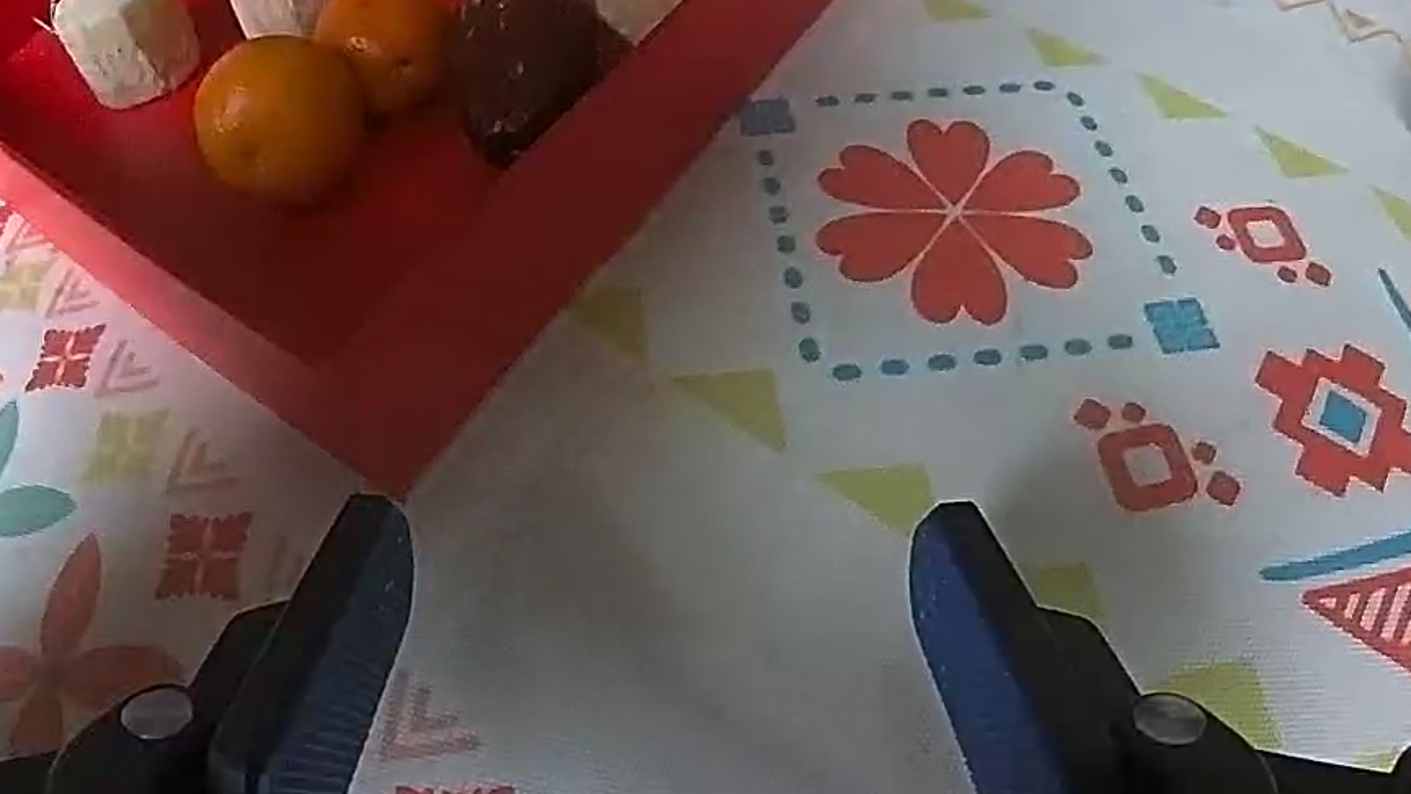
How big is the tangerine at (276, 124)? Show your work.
True size ≈ 3.3 cm
Opposite edges: (254, 193), (305, 39)
Size in pixels = sqrt((305 - 254)^2 + (193 - 39)^2) = 162 px
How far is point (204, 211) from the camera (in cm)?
21.2
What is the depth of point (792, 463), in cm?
15.7
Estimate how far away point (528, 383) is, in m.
0.174
